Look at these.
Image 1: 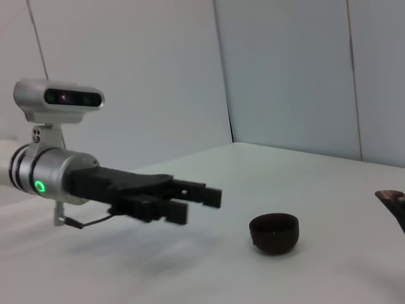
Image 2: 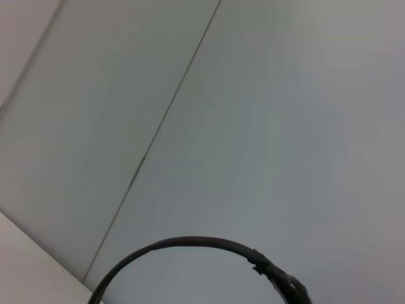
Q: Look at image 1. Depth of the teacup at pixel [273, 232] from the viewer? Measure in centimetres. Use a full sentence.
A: The camera's distance to the teacup at pixel [273, 232] comes out to 40.5 cm.
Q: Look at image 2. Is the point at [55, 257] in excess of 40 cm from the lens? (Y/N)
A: Y
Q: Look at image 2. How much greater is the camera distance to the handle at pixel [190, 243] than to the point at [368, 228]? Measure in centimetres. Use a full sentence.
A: The offset in depth of the handle at pixel [190, 243] relative to the point at [368, 228] is 9.3 cm.
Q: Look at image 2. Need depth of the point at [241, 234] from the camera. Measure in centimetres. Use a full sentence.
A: The distance from the camera to the point at [241, 234] is 47.4 cm.
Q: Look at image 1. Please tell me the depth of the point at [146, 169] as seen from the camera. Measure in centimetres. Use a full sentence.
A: The distance between the lens and the point at [146, 169] is 88.3 cm.
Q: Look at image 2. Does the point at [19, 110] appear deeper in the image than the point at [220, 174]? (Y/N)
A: Y
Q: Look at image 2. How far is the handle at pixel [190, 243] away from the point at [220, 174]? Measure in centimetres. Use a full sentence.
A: The handle at pixel [190, 243] and the point at [220, 174] are 9.8 cm apart.
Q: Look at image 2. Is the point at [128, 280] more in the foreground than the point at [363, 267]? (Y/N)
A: N
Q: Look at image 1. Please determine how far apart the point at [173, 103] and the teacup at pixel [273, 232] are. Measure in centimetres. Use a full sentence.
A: The teacup at pixel [273, 232] lies at a distance from the point at [173, 103] of about 55.9 cm.
